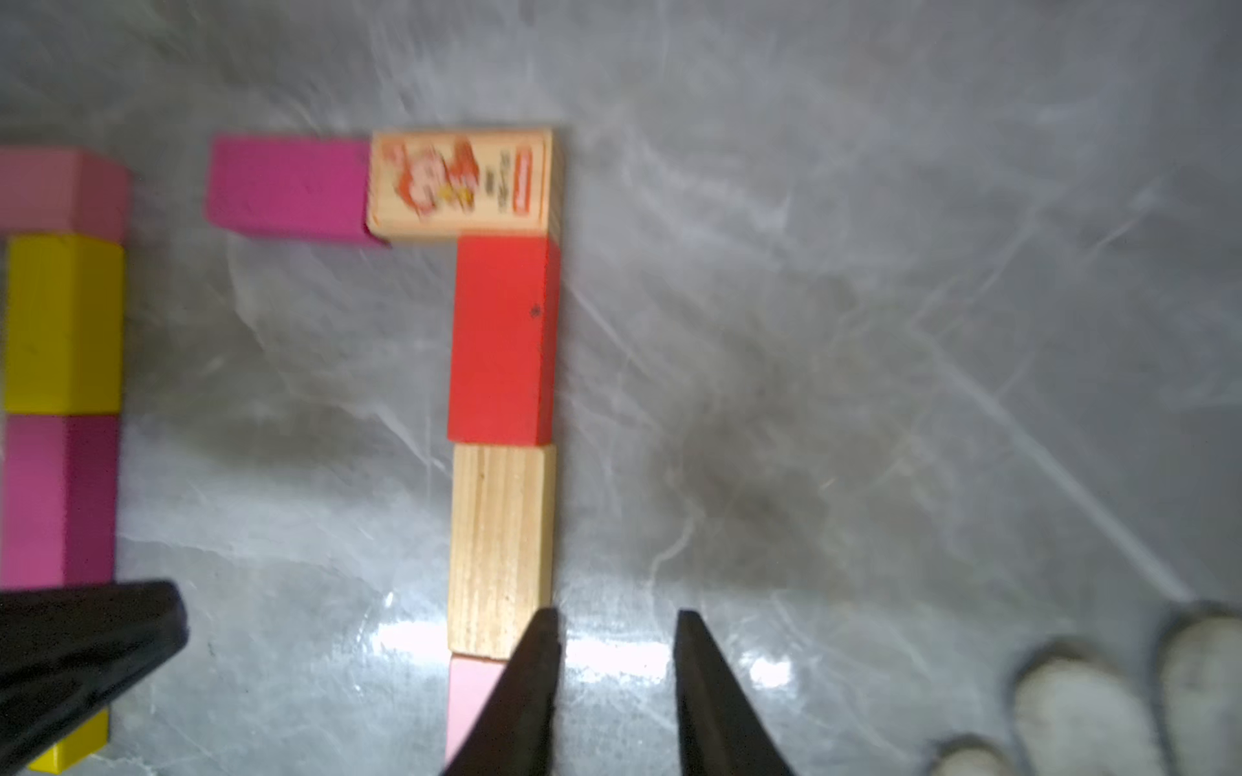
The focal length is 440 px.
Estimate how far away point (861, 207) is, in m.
0.134
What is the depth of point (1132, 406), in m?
0.123
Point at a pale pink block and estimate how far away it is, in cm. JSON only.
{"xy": [472, 672], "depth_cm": 13.2}
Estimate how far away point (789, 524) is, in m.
0.135
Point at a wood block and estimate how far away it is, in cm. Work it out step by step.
Position in the image: (502, 478)
Edges: (450, 549), (551, 553)
Apparent span = sqrt((551 - 450)^2 + (553 - 549)^2) = 101 px
Real span: about 3.1 cm
Distance from the camera = focal length * real span / apparent span = 440 * 3.1 / 101 = 13.5 cm
